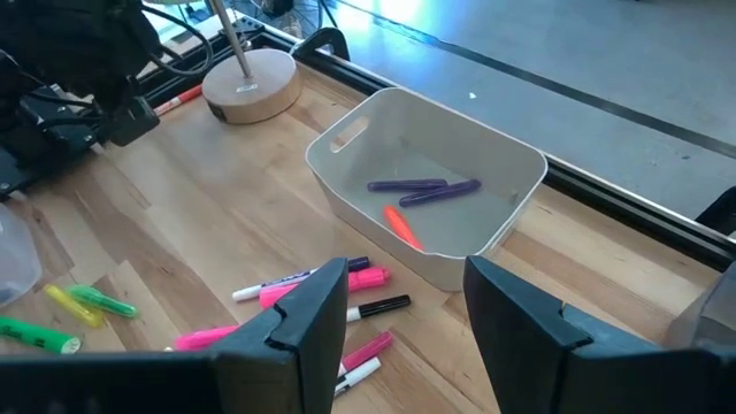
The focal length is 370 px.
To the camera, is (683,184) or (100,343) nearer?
(100,343)

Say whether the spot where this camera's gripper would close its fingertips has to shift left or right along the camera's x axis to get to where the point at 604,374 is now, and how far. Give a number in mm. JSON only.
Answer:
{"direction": "right", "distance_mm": 21}

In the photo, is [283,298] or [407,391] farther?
[407,391]

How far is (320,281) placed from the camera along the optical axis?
0.087 metres

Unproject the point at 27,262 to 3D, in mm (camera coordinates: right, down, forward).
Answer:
(-371, 58, 392)

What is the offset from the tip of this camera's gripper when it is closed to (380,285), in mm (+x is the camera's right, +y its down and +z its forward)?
(-6, 56, 247)

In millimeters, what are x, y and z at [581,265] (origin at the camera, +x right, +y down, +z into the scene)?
(192, 53, 347)

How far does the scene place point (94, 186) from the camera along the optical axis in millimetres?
482

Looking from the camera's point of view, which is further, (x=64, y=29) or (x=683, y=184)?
(x=683, y=184)

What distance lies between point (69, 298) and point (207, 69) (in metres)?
0.389

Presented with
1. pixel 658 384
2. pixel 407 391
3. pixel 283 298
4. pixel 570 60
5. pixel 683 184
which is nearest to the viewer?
pixel 658 384

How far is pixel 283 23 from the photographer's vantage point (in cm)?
191.8

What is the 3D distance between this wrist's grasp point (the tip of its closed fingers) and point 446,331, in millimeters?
239

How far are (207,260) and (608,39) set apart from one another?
239.8cm

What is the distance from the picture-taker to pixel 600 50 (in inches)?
77.89

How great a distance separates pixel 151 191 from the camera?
0.465 meters

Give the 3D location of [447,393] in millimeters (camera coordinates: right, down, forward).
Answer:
(58, 148, 296)

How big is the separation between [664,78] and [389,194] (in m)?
2.042

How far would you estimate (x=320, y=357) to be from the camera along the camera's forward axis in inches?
2.90

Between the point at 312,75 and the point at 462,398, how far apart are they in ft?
1.590

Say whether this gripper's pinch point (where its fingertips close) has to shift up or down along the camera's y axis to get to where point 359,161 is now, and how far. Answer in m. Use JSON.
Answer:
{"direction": "up", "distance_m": 0.072}

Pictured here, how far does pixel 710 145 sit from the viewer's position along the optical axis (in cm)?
150.8

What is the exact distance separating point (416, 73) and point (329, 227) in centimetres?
183.3

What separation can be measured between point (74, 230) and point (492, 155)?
0.488 m

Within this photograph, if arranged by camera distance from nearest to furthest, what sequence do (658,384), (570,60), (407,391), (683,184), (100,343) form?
(658,384), (407,391), (100,343), (683,184), (570,60)

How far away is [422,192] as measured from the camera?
40.9 centimetres

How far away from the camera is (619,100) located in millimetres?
1731
